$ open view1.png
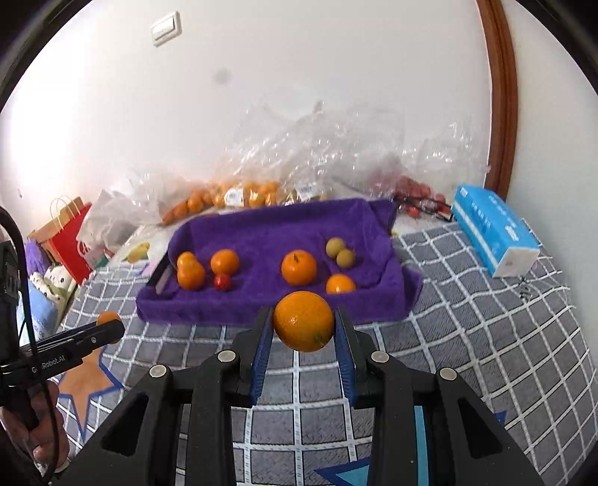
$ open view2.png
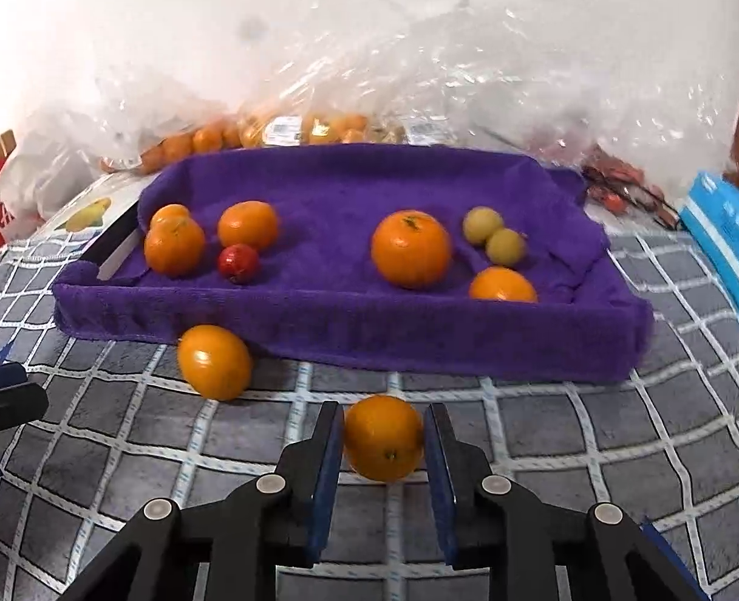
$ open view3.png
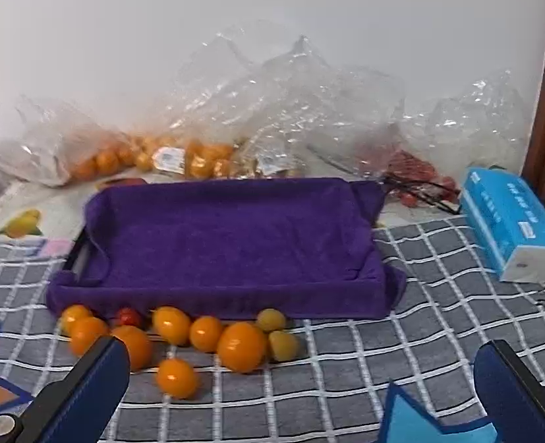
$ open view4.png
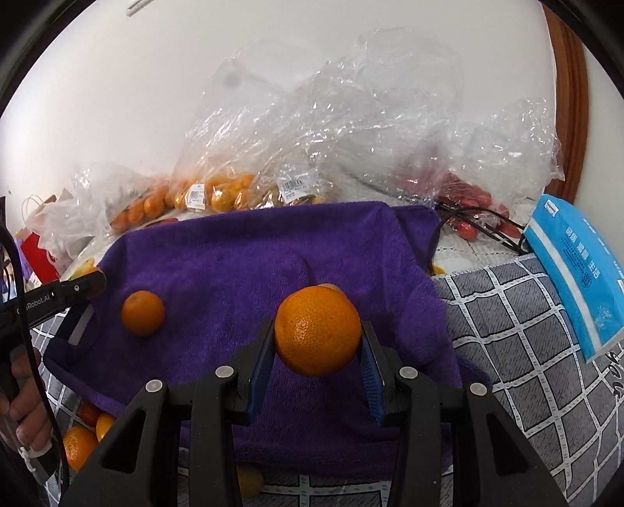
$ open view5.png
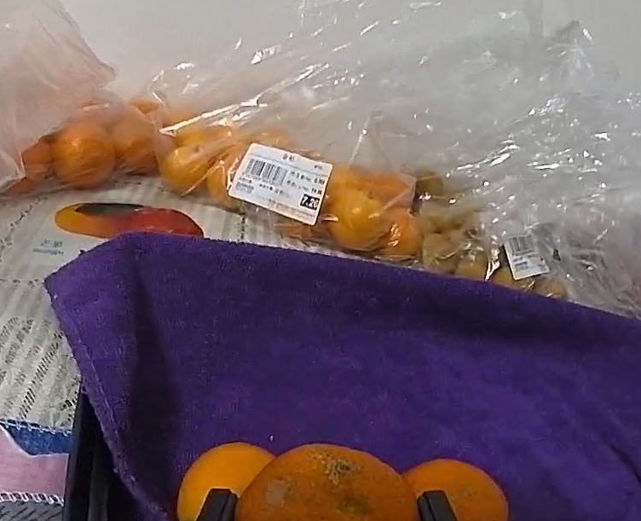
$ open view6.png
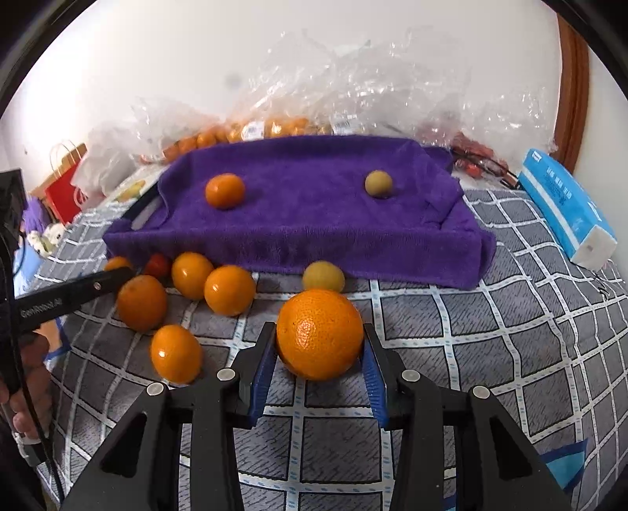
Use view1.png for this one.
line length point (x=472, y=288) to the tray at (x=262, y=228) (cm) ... 33.5
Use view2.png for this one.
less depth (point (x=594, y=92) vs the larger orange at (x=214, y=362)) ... larger orange at (x=214, y=362)
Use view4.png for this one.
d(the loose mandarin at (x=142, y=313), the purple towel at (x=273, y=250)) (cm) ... 13.4
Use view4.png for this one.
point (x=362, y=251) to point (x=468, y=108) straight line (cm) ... 31.8
